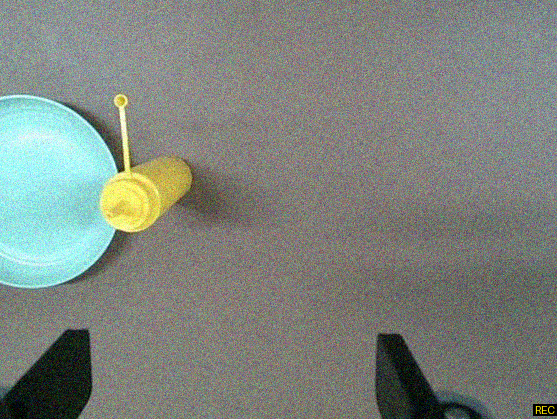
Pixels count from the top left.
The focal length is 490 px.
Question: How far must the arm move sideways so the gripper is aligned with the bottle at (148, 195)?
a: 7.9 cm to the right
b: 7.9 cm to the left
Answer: b

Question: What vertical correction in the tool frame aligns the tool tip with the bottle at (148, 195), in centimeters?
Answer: 1.3 cm up

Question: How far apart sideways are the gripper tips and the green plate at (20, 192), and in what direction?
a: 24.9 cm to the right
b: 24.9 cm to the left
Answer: b

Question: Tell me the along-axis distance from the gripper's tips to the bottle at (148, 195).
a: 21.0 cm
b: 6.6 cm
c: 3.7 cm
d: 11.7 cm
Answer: a

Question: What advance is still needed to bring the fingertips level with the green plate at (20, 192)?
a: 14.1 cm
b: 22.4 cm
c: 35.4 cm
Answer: c

